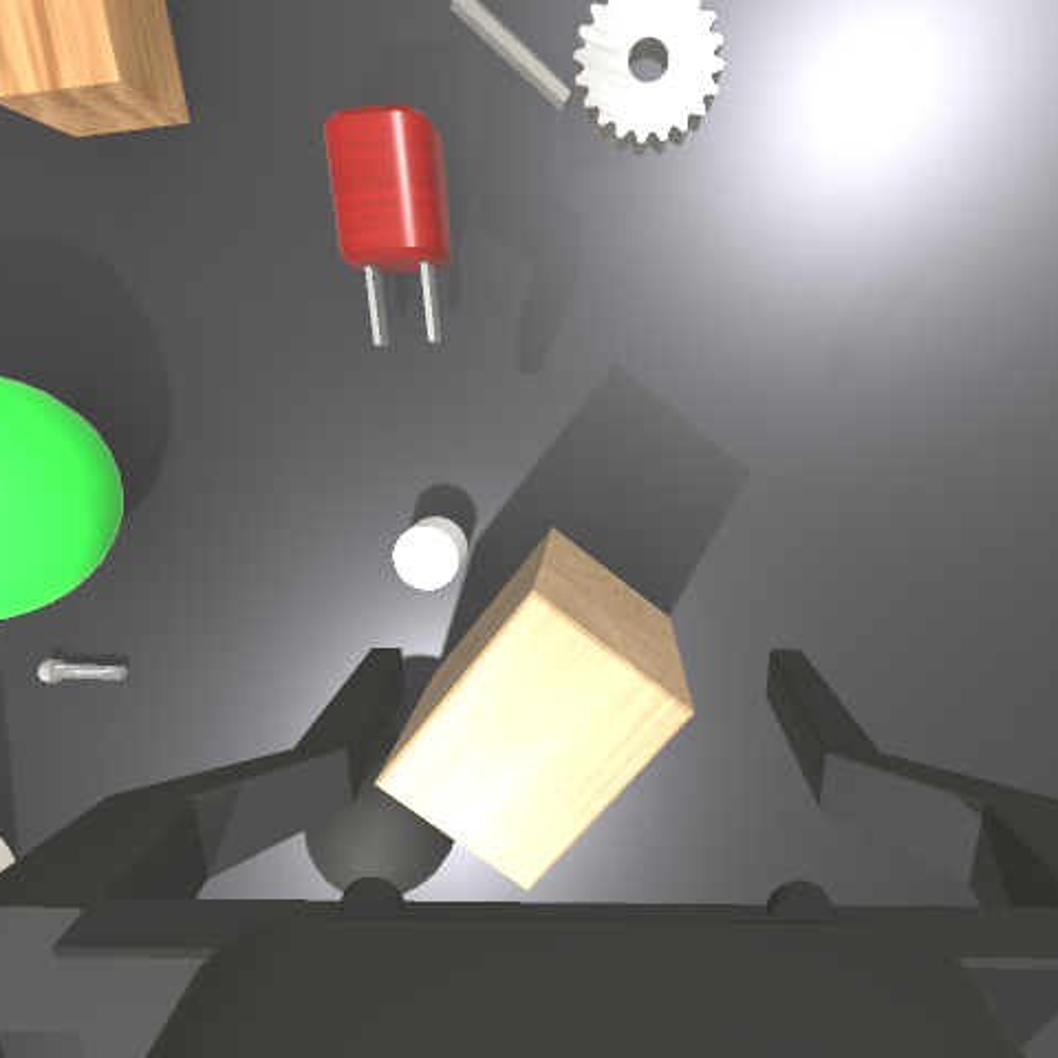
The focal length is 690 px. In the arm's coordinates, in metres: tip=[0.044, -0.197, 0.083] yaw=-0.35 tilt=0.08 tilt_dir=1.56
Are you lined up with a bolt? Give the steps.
Bolt: pixel (78, 671)
Going straight down, the gripper lands at: (586, 641)
Gap right in the image ≈ -0.144 m
Gap up in the image ≈ -0.032 m
Image right, in the arm's axes = (cos(yaw), sin(yaw)) = (cos(-0.35), sin(-0.35)) = (0.939, -0.343)
Image up, in the arm's axes = (-sin(yaw), cos(yaw)) = (0.343, 0.939)
Move = gap right × image right + gap up × image up = -0.144 × (0.939, -0.343) + (-0.032) × (0.343, 0.939) = (-0.146, 0.019) m
Target = tip + move = (0.044, -0.197) + (-0.146, 0.019) = (-0.102, -0.178) m
Distance to move = √((-0.146)² + 0.019²) = 0.147 m
Lined up (within 0.02 m)? 0.147 ≥ 0.02, so no
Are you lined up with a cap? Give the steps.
Cap: pixel (430, 552)
Going straight down, the gripper lands at: (586, 641)
Gap right in the image ≈ -0.040 m
Gap up in the image ≈ 0.006 m
Image right, in the arm's axes = (cos(yaw), sin(yaw)) = (cos(-0.35), sin(-0.35)) = (0.939, -0.343)
Image up, in the arm's axes = (-sin(yaw), cos(yaw)) = (0.343, 0.939)
Move = gap right × image right + gap up × image up = -0.040 × (0.939, -0.343) + 0.006 × (0.343, 0.939) = (-0.036, 0.019) m
Target = tip + move = (0.044, -0.197) + (-0.036, 0.019) = (0.008, -0.178) m
Distance to move = √((-0.036)² + 0.019²) = 0.041 m
Lined up (within 0.02 m)? 0.041 ≥ 0.02, so no
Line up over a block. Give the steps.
Block: pixel (541, 713)
Going straight down, the gripper lands at: (586, 641)
Gap right in the image ≈ -0.008 m
Gap up in the image ≈ -0.016 m
Image right, in the arm's axes = (cos(yaw), sin(yaw)) = (cos(-0.35), sin(-0.35)) = (0.939, -0.343)
Image up, in the arm's axes = (-sin(yaw), cos(yaw)) = (0.343, 0.939)
Move = gap right × image right + gap up × image up = -0.008 × (0.939, -0.343) + (-0.016) × (0.343, 0.939) = (-0.013, -0.012) m
Target = tip + move = (0.044, -0.197) + (-0.013, -0.012) = (0.031, -0.209) m
Distance to move = √((-0.013)² + (-0.012)²) = 0.018 m
Already lined up (within 0.02 m)? 0.018 < 0.02, so yes
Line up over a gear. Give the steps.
Gear: pixel (660, 42)
Going straight down, the gripper lands at: (586, 641)
Gap right in the image ≈ 0.015 m
Gap up in the image ≈ 0.118 m
Image right, in the arm's axes = (cos(yaw), sin(yaw)) = (cos(-0.35), sin(-0.35)) = (0.939, -0.343)
Image up, in the arm's axes = (-sin(yaw), cos(yaw)) = (0.343, 0.939)
Move = gap right × image right + gap up × image up = 0.015 × (0.939, -0.343) + 0.118 × (0.343, 0.939) = (0.055, 0.106) m
Target = tip + move = (0.044, -0.197) + (0.055, 0.106) = (0.099, -0.091) m
Distance to move = √(0.055² + 0.106²) = 0.119 m
Already lined up (within 0.02 m)? 0.119 ≥ 0.02, so no
